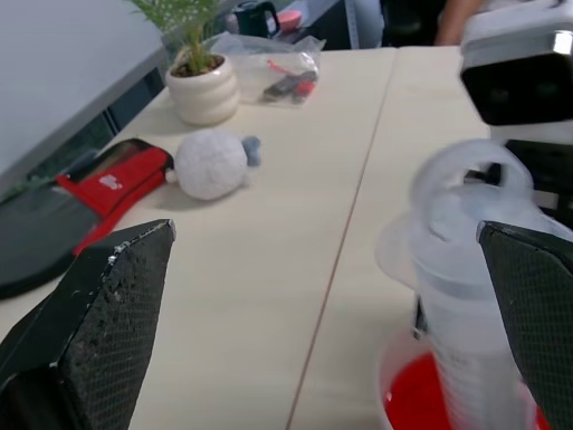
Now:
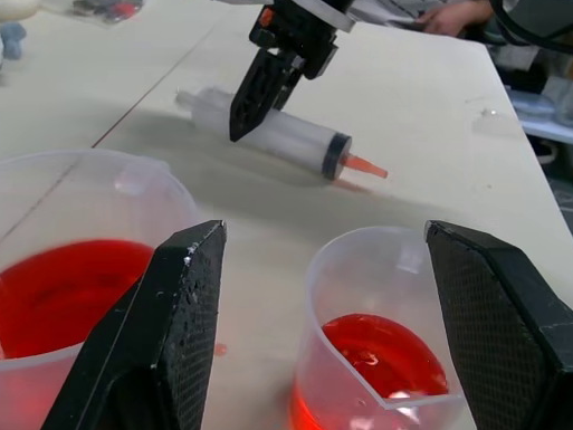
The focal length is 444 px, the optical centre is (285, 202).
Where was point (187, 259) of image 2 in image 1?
on the gripper
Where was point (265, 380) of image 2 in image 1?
out of view
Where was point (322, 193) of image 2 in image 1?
hidden
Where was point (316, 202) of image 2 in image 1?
hidden
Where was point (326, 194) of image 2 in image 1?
hidden
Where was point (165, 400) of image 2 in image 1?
on the gripper
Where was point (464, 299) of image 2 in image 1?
on the gripper
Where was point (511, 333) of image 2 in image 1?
on the gripper
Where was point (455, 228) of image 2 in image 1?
on the gripper
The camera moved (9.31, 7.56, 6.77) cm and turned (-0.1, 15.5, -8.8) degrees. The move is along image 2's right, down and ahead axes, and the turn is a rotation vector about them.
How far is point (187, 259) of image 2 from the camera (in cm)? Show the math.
Match in image 1: it moves with the camera, so can't triangulate
Depth by eye ≈ 7.5 cm
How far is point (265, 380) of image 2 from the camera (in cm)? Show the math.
Match in image 1: out of view, so can't triangulate
Depth by eye ≈ 22.1 cm
